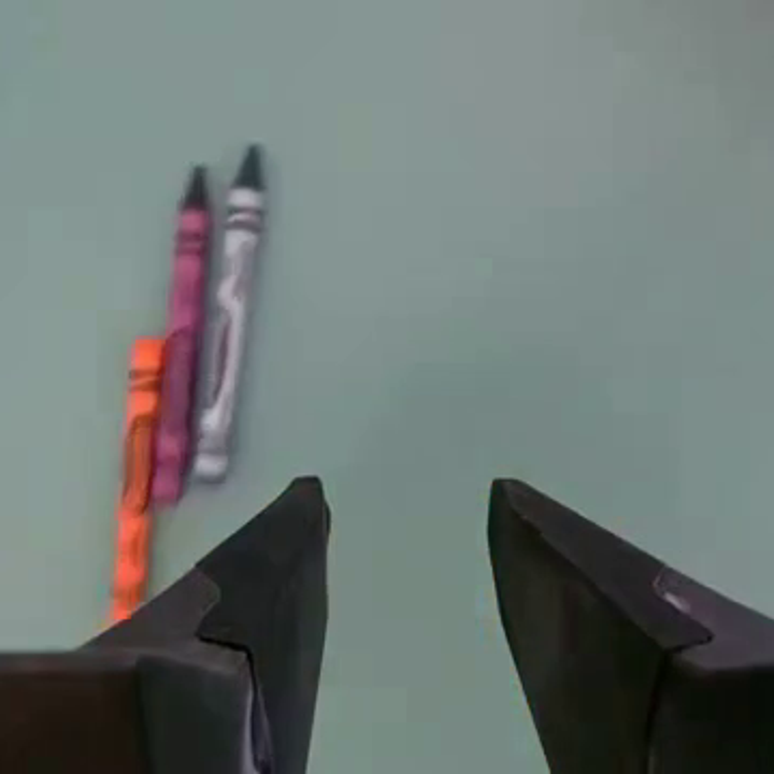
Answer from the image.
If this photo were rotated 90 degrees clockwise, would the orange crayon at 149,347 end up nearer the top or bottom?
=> Top.
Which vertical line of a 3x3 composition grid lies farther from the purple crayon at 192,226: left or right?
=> Right.
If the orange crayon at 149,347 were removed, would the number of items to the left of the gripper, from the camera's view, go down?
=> Yes.
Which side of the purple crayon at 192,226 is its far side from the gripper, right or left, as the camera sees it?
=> Left.
